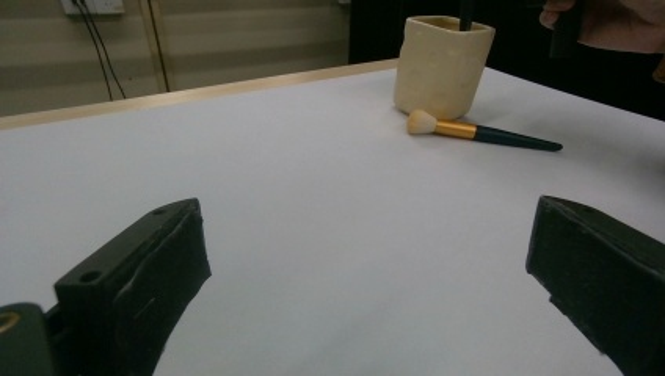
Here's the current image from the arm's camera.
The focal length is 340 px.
Q1. Which one's further back, the spot at pixel <210, 113> or the spot at pixel <557, 116>?
A1. spot at pixel <557, 116>

Q2. how far the spot at pixel <258, 77> from the spot at pixel <18, 292>
(in centimeters) Digits only.
A2. 157.5

Q3. the camera and the spot at pixel <36, 159> less than 53 centimeters apart?
A3. Yes.

Q4. I need to know: is the spot at pixel <386, 193> over 40 centimeters from the camera?
A4. No.

Q5. Give the depth of the spot at pixel <18, 292> relative to the camera. (in centimeters) Digits only.
A5. 19.1

Q6. Between the spot at pixel <258, 77> and the spot at pixel <173, 79>, what's closest to the camera?
A6. spot at pixel <173, 79>

